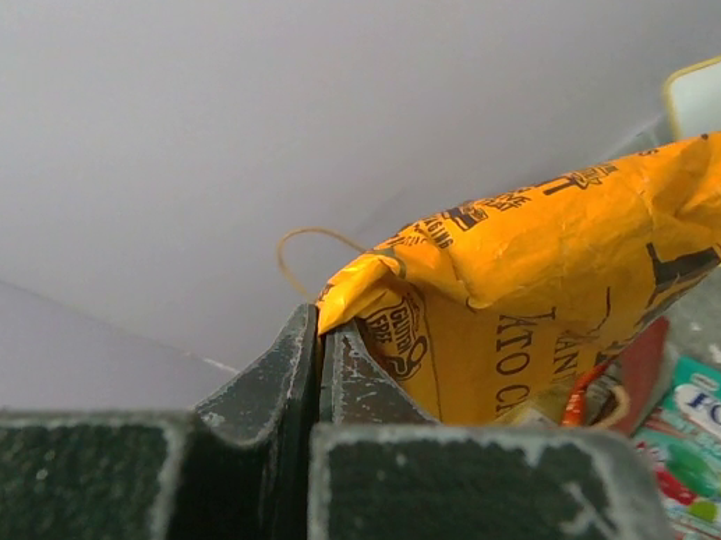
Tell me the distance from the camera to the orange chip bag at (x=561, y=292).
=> 14.9 cm
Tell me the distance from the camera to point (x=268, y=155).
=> 58.9 cm
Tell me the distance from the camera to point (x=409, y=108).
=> 59.7 cm
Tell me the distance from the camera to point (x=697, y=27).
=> 62.7 cm
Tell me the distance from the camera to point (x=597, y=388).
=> 44.1 cm
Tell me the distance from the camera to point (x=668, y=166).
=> 14.8 cm
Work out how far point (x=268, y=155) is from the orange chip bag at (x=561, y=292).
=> 48.4 cm
